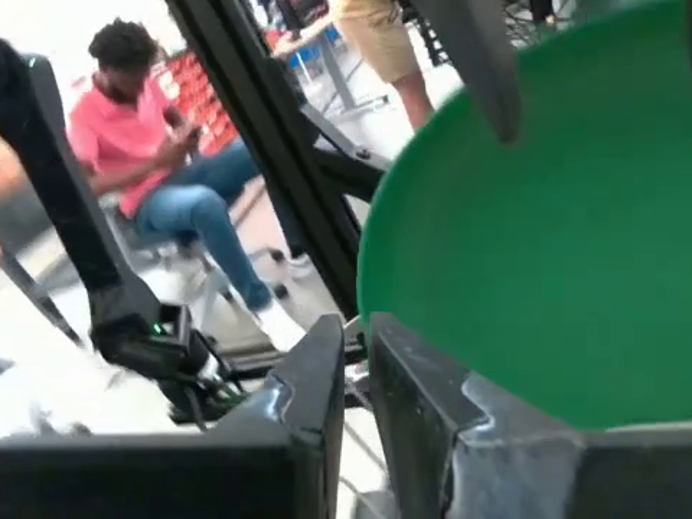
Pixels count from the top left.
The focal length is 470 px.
(1) What's the camera's distance to point (x=580, y=222) (cm)? Digits only.
Solution: 20.9
(2) Tell me how far into the scene point (x=415, y=415) sits, measured from the camera. (Unit: cm) Digits only.
Solution: 7.4
(3) Give the range difference of point (x=118, y=108) relative to point (x=431, y=271). (Unit: cm) Digits only.
Solution: 159.3
(4) How far is point (x=291, y=362) from point (x=235, y=260) (cm)? Digits only.
Solution: 180.5
(5) Looking at this photo, what's the depth of point (x=291, y=362) (cm)? Digits only.
Solution: 7.8
(6) Point (x=241, y=263) to point (x=431, y=271), how far (cm)? Digits only.
Solution: 170.5
